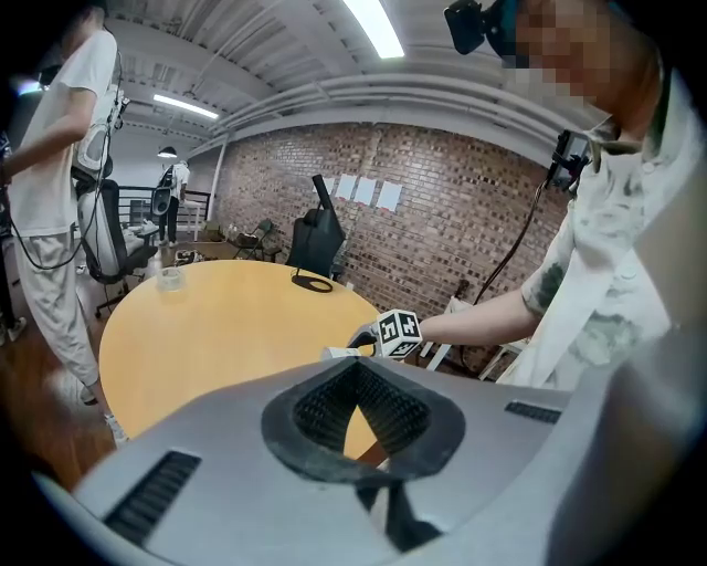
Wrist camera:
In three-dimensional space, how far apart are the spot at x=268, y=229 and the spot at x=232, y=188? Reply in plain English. Measured in 3D, the distance from the spot at x=268, y=229 to the spot at x=232, y=188 is 1.86 meters.
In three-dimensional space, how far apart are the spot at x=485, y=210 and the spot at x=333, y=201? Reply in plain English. Measured in 3D, the distance from the spot at x=485, y=210 to the spot at x=333, y=201 is 1.65 meters.
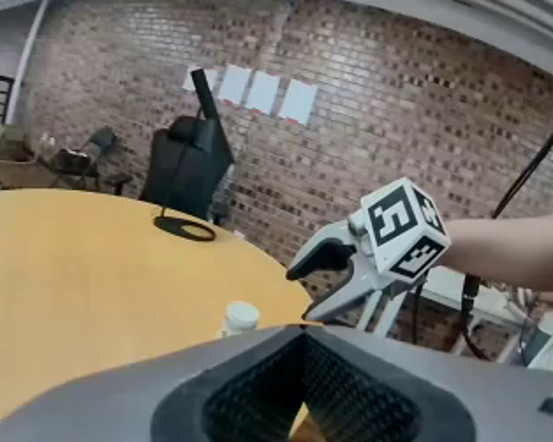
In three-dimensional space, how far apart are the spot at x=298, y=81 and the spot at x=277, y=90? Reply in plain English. Measured in 3D, the distance from the spot at x=298, y=81 to the spot at x=277, y=90 is 0.17 meters.
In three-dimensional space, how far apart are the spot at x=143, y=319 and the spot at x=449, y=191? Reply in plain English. Measured in 3D, the distance from the spot at x=143, y=319 to the spot at x=449, y=191 is 1.75 meters.
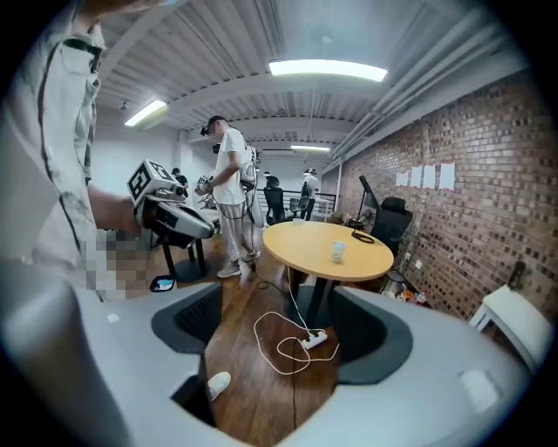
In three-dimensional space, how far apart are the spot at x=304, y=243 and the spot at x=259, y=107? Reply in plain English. Measured in 3D, the distance from the spot at x=304, y=243 to the spot at x=259, y=107 is 3.30 meters.
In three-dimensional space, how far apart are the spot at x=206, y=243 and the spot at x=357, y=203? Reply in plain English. Measured in 3D, the distance from the spot at x=206, y=243 to the spot at x=357, y=203 is 3.81 meters.
